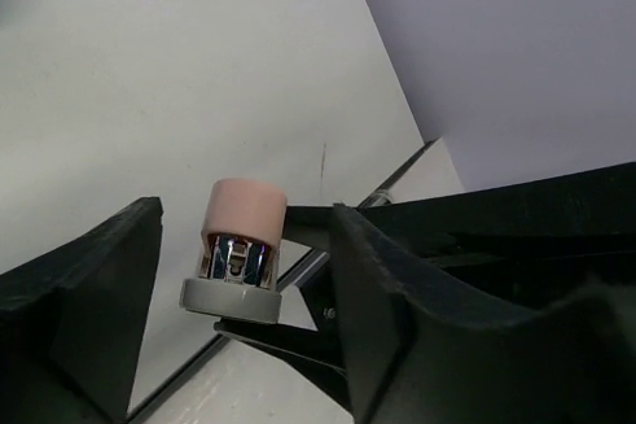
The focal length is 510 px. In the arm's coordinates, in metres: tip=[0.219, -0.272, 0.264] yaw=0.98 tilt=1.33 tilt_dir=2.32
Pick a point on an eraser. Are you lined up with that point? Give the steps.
Eraser: pixel (241, 236)
Spot straight below the gripper: (242, 213)
Offset right in the picture: about -0.008 m
Offset up in the picture: about -0.009 m
Picture right, in the arm's axes = (cos(yaw), sin(yaw)) = (cos(0.98), sin(0.98)) = (0.557, 0.830)
Picture up, in the arm's axes = (-sin(yaw), cos(yaw)) = (-0.830, 0.557)
Move = offset right * picture right + offset up * picture up = -0.008 * (0.557, 0.830) + (-0.009) * (-0.830, 0.557) = (0.003, -0.012) m
New position = tip + move = (0.219, -0.272) + (0.003, -0.012) = (0.222, -0.284) m
Distance to move = sqrt(0.003^2 + (-0.012)^2) = 0.012 m
Lined up (within 0.02 m)? 0.012 < 0.02, so yes
